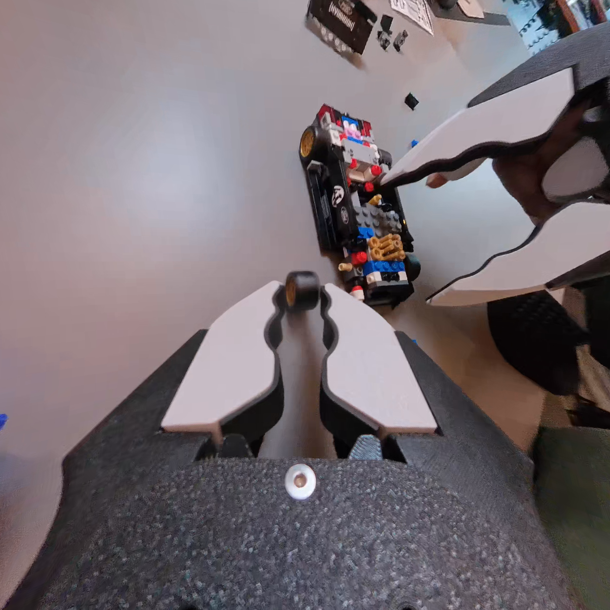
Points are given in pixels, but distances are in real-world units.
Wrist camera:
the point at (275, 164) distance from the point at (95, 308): 5.7 inches.
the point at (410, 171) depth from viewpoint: 6.1 inches.
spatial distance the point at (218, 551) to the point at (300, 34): 13.8 inches.
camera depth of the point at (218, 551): 1.6 inches.
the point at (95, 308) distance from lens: 4.4 inches.
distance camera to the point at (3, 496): 3.4 inches.
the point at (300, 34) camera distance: 9.3 inches.
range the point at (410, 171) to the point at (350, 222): 1.8 inches.
